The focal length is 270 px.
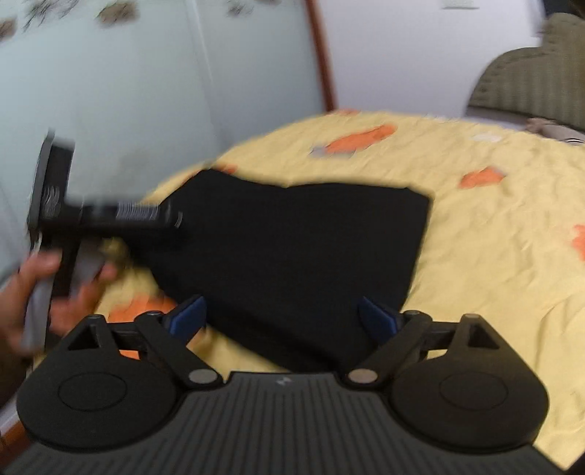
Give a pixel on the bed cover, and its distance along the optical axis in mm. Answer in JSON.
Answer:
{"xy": [493, 256], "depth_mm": 185}

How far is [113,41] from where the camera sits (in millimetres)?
491

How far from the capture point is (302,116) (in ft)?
4.12

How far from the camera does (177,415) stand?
0.04m

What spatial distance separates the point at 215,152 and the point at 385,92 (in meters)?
0.92

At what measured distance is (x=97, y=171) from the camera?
57.5 centimetres

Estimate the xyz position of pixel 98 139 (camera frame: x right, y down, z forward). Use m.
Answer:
(-0.498, -0.253, 0.556)

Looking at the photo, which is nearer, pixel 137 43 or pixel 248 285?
pixel 248 285

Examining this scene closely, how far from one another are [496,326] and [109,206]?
0.31 m

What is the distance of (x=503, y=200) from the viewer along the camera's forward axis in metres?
0.25

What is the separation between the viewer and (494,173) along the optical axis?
0.30 m

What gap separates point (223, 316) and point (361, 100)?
1.42 meters

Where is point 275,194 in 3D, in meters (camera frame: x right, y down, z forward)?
(-0.013, -0.045, 0.302)

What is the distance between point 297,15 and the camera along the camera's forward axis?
105.0 centimetres

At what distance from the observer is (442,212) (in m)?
0.25

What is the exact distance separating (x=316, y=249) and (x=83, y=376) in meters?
0.19

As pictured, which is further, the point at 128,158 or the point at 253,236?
the point at 128,158

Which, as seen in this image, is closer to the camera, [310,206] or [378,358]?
[378,358]
